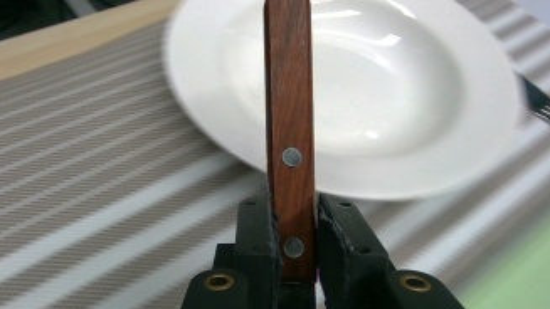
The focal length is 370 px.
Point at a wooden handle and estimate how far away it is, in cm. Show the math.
Location: (288, 26)
Opposite edges: (269, 141), (312, 140)
Span in pixels = √((312 − 269)² + (141 − 140)²) = 43 px
True span ≈ 1.2 cm
Depth = focal length × true span / span in pixels = 370 × 1.2 / 43 = 10.3 cm
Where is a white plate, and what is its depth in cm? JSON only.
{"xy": [417, 101], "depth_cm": 23.5}
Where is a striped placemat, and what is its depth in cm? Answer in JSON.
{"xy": [89, 192], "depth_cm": 19.4}
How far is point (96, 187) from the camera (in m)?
0.195
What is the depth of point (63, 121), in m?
0.215
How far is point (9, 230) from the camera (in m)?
0.180
